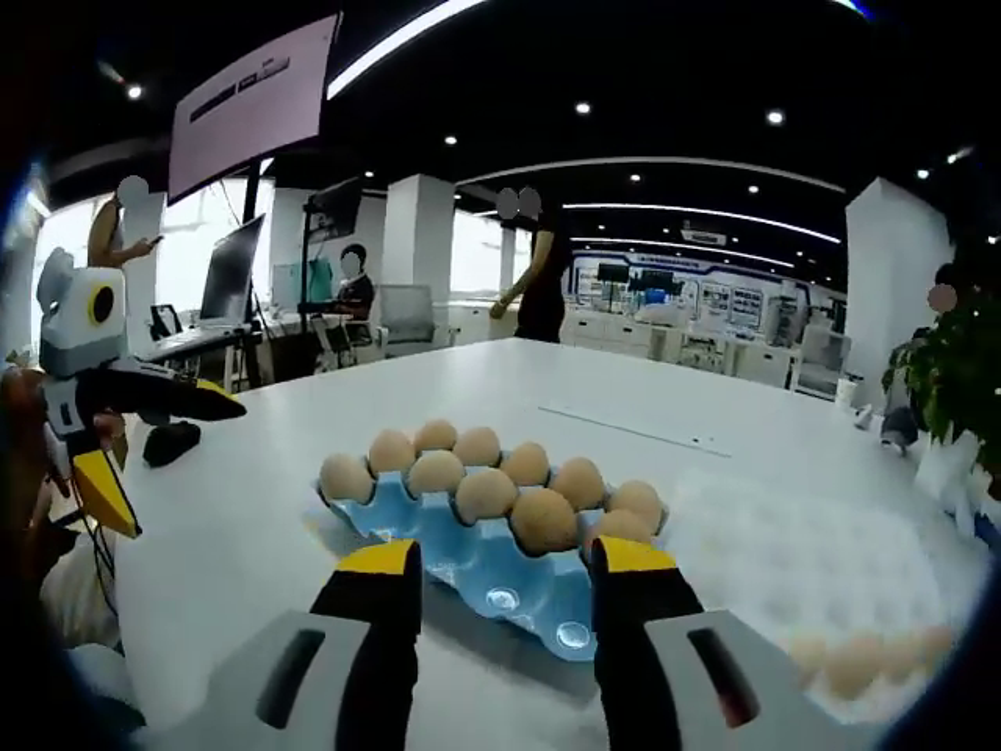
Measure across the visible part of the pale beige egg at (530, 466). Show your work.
Actual size ≈ 3.3 cm
Edges: (514, 450), (544, 480)
Apparent size = √((544 − 514)² + (480 − 450)²) = 42 px
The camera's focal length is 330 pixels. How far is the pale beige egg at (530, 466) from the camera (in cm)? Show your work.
Depth = focal length × actual size / apparent size = 330 × 3.3 / 42 = 25.9 cm
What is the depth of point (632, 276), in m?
5.39
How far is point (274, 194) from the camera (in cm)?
325.8
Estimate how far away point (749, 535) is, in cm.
17.2
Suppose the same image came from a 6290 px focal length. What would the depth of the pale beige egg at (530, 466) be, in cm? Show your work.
Depth = focal length × actual size / apparent size = 6290 × 3.3 / 42 = 494.2 cm
